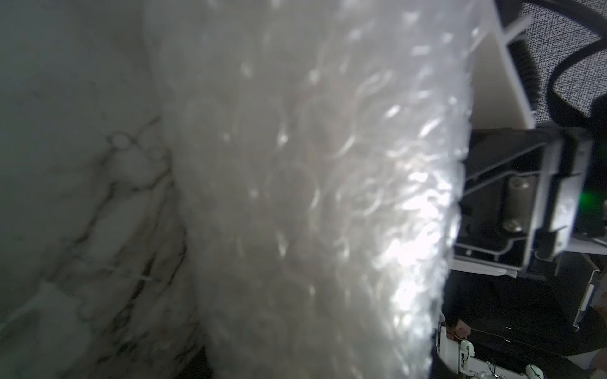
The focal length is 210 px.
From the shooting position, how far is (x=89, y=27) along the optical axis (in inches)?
1.71

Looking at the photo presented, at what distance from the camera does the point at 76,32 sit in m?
0.042

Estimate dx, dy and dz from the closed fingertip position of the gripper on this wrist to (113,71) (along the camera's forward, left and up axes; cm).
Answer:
(-4.7, 4.4, 7.6)

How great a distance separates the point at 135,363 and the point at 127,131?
55 mm

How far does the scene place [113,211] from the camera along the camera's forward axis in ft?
0.165

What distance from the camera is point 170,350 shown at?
6.1 cm

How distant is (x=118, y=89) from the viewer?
0.161 ft

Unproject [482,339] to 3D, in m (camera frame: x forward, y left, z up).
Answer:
(0.505, -0.416, -0.333)

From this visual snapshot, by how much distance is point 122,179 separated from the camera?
0.170ft

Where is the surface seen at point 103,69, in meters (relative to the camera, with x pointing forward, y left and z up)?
(0.046, 0.045, 0.025)

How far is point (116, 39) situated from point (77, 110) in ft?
0.058

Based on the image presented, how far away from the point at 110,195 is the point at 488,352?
726 millimetres

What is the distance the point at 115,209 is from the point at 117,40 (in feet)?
0.119

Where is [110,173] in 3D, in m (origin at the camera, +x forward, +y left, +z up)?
(0.050, 0.047, 0.004)

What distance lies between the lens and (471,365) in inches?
2.55

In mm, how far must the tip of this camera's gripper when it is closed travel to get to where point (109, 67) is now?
101

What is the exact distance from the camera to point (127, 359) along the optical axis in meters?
0.052

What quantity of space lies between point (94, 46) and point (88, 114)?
0.53 inches

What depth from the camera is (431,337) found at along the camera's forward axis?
6.5 centimetres
